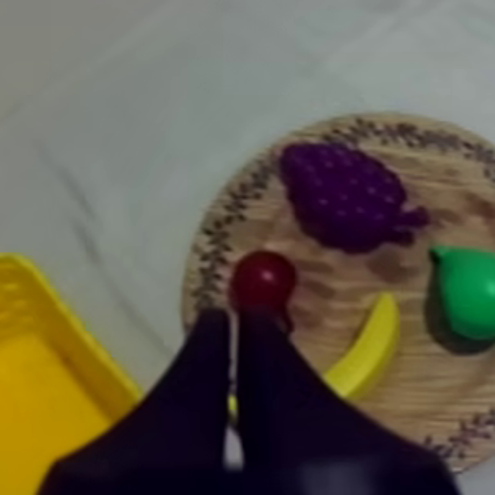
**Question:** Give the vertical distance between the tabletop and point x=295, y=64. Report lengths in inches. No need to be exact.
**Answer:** 0

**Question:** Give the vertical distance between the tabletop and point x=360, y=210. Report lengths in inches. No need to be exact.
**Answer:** 2

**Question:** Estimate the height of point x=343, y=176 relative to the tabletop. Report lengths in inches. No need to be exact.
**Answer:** 2

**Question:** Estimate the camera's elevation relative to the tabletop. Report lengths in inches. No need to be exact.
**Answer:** 19

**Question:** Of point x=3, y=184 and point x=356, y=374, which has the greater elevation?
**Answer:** point x=356, y=374

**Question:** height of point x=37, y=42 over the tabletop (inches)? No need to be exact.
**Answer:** 2

